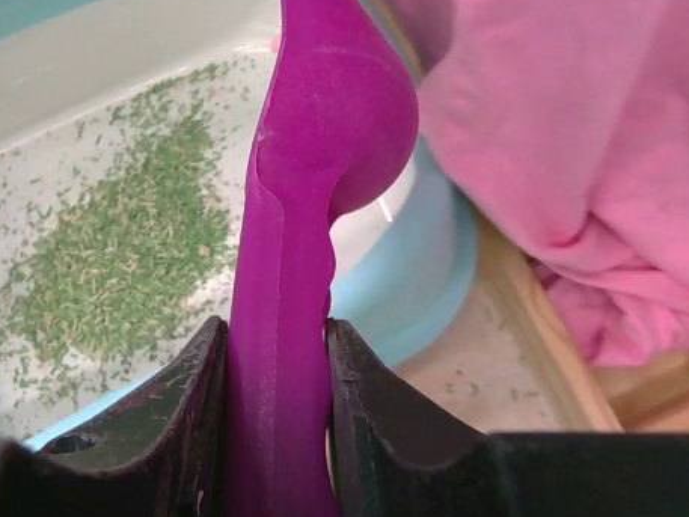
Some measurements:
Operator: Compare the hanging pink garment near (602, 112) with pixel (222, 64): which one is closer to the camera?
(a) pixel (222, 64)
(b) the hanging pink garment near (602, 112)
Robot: (b)
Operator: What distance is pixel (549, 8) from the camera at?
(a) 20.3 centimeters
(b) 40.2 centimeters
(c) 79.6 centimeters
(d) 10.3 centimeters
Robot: (a)
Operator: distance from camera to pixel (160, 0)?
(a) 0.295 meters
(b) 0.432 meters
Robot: (b)
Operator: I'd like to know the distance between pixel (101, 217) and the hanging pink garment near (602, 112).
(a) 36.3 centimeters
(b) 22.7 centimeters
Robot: (a)
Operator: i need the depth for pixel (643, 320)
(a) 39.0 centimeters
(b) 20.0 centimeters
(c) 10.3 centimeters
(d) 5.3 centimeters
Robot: (a)
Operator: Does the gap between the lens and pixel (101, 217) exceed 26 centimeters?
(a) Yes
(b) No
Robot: (a)
